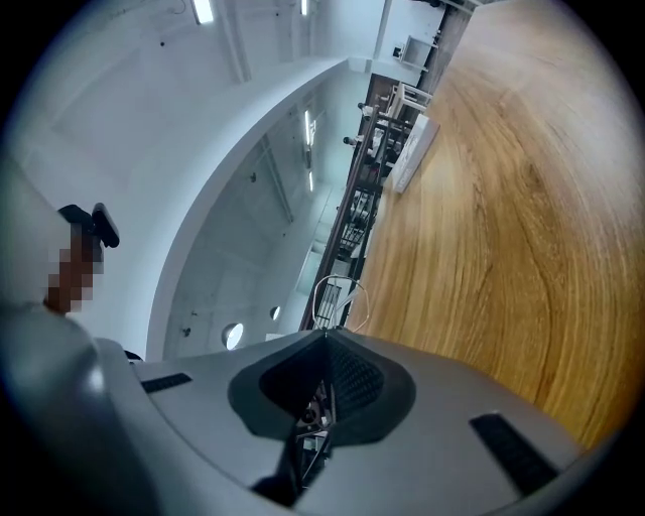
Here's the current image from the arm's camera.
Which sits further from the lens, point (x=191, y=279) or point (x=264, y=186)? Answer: That would be point (x=264, y=186).
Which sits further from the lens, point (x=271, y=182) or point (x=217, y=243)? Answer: That would be point (x=271, y=182).
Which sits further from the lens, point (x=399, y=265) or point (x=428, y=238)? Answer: That would be point (x=399, y=265).
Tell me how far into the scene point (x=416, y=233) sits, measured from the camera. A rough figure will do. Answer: Looks like 33 cm.
